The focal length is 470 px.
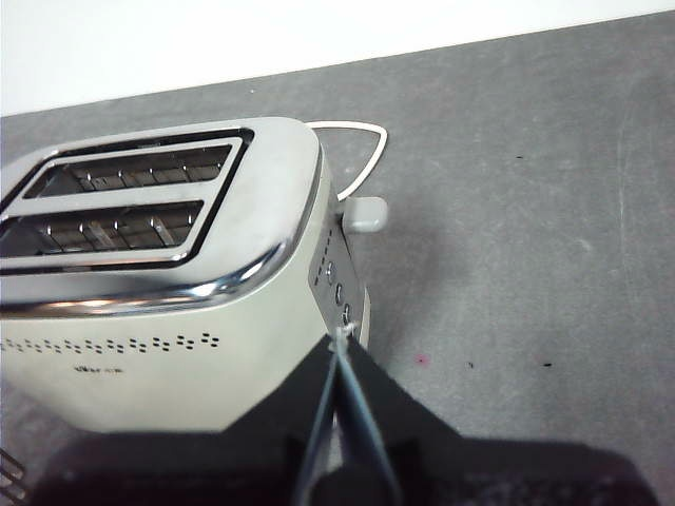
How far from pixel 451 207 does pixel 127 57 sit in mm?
651

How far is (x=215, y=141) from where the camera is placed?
301mm

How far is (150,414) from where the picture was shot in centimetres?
32.0

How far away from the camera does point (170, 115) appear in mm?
771

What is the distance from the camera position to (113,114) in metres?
0.82

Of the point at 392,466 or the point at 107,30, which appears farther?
the point at 107,30

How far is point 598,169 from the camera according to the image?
470 millimetres

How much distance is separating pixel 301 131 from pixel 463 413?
0.22 m

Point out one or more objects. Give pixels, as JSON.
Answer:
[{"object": "white cable", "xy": [353, 125]}]

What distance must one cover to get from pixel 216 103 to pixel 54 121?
0.34 m

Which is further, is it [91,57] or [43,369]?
[91,57]

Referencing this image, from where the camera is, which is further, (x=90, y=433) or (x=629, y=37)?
(x=629, y=37)

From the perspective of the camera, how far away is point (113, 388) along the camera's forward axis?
0.966 feet

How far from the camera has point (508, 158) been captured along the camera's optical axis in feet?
1.68

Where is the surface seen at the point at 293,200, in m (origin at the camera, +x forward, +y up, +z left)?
(0.249, 0.027, 0.027)

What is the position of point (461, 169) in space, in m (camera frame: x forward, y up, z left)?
(0.517, 0.090, -0.125)

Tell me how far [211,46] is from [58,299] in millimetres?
658

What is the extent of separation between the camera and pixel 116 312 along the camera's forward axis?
8.97 inches
